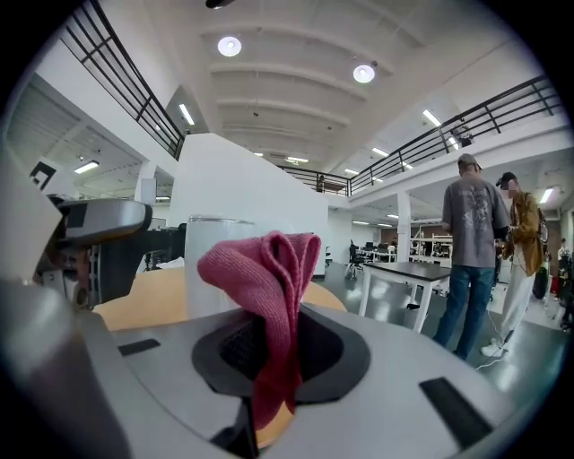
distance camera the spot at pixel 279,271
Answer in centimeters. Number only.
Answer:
8.5
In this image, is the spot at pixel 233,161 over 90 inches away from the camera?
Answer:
yes
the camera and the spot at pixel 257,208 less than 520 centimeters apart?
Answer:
yes
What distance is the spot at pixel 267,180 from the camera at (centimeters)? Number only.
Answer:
311.7
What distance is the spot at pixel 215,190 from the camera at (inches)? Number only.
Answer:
115.5
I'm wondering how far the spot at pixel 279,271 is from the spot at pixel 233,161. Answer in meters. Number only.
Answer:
3.655
